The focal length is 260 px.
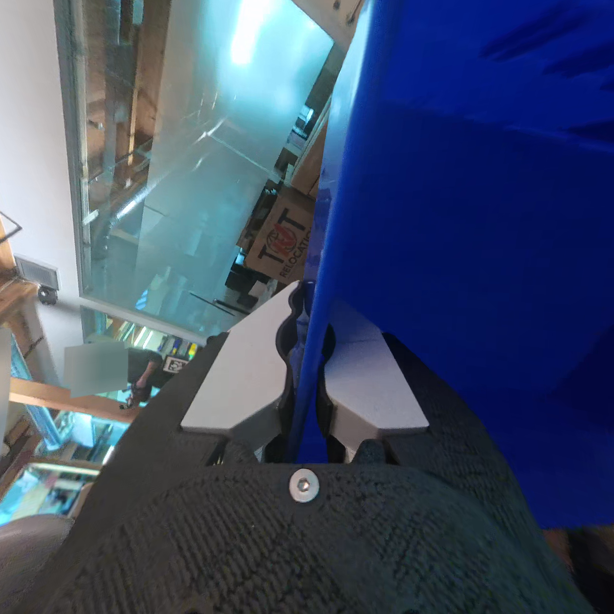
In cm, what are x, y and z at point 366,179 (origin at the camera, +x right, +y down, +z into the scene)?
(3.3, -7.1, 14.3)

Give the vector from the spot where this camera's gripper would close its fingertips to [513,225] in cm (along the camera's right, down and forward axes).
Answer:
(13.3, -3.9, 1.3)

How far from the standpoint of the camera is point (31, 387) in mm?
2705

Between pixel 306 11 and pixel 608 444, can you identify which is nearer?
pixel 608 444

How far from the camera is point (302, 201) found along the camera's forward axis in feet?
8.276

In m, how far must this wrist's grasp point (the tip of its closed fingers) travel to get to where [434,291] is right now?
0.095

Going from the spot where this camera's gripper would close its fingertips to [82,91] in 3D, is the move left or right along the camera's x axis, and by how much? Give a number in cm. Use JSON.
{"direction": "left", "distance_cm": 165.7}

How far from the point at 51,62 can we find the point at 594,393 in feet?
9.794

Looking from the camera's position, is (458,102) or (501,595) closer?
(501,595)

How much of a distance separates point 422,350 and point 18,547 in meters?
0.436

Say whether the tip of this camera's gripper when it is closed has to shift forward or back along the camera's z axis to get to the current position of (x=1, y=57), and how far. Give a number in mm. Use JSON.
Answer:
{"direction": "forward", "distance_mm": 1552}

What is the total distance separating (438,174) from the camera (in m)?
0.147

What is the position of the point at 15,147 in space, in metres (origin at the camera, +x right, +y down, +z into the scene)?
(-2.389, -1.305, 2.109)

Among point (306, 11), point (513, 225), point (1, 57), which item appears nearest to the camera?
point (513, 225)

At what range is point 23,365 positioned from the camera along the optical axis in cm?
329.8

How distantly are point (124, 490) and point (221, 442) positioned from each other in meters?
0.020

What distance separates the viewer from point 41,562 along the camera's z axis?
247 millimetres

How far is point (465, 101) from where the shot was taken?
4.68 inches

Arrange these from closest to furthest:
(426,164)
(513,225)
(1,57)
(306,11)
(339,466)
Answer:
(339,466) < (426,164) < (513,225) < (306,11) < (1,57)

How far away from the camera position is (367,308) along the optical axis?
181 millimetres

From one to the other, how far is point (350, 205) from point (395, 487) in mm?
136

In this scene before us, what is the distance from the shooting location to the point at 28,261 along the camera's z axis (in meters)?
2.983

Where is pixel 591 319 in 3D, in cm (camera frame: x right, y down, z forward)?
(22.3, 1.0, 20.2)

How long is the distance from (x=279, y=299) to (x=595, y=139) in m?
0.183

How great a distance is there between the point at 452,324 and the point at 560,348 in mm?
103

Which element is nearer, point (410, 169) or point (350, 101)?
point (350, 101)

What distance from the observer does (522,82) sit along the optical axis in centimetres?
10.4
